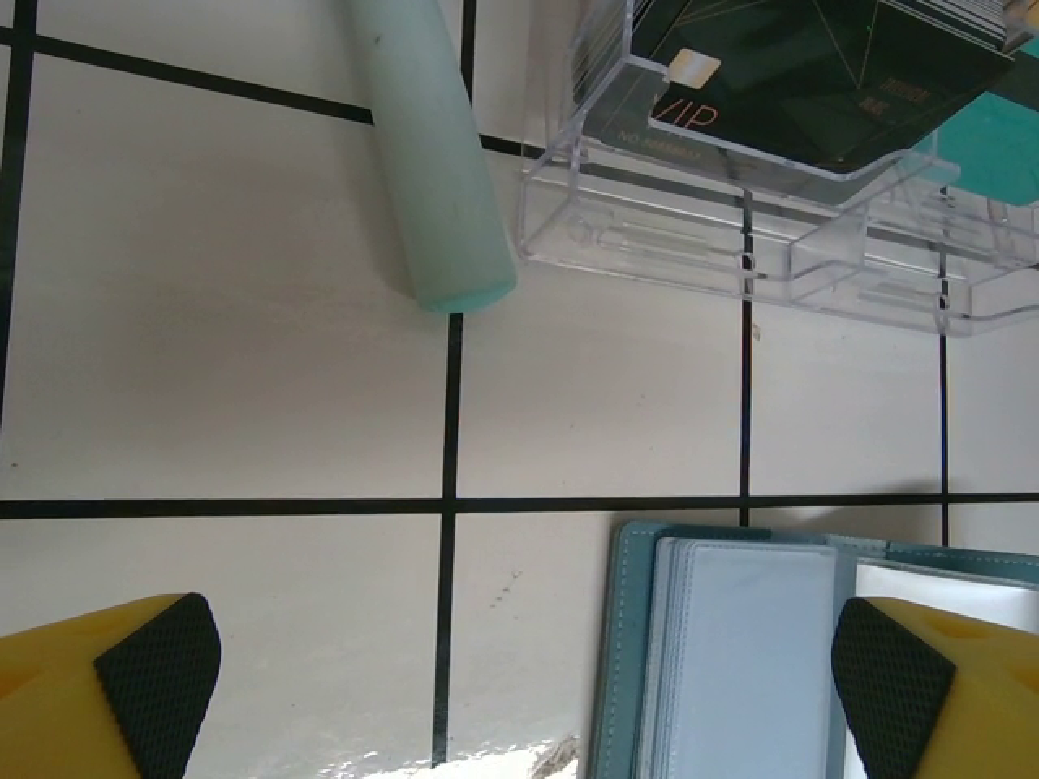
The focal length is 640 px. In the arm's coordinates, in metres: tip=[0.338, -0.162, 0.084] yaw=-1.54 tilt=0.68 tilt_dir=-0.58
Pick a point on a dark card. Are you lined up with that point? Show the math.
Dark card: at (780, 75)
Spot straight below the gripper: (398, 550)
Error right in the image ≈ 0.072 m
Error up in the image ≈ 0.112 m
Image right, in the arm's axes = (cos(yaw), sin(yaw)) = (cos(-1.54), sin(-1.54)) = (0.031, -1.000)
Image up, in the arm's axes = (-sin(yaw), cos(yaw)) = (1.000, 0.031)
Move = error right × image right + error up × image up = 0.072 × (0.031, -1.000) + 0.112 × (1.000, 0.031) = (0.114, -0.069) m
New position = tip + move = (0.338, -0.162) + (0.114, -0.069) = (0.452, -0.231) m
Distance to move = √(0.114² + (-0.069)²) = 0.133 m
Lined up (within 0.02 m)? 0.133 ≥ 0.02, so no
